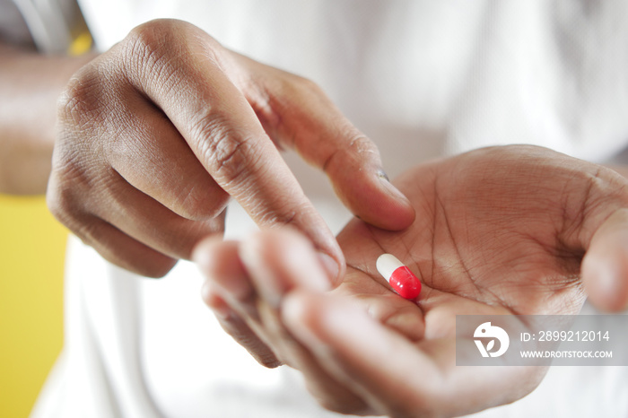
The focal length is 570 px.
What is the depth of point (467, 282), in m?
0.162
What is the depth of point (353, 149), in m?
0.176
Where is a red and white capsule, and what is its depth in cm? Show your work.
Location: (398, 276)
Edges: (379, 256), (417, 296)
Span in pixels = √((417 − 379)² + (296 − 256)²) = 55 px
True span ≈ 1.6 cm
Depth = focal length × true span / span in pixels = 570 × 1.6 / 55 = 16.6 cm
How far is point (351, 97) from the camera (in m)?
0.227
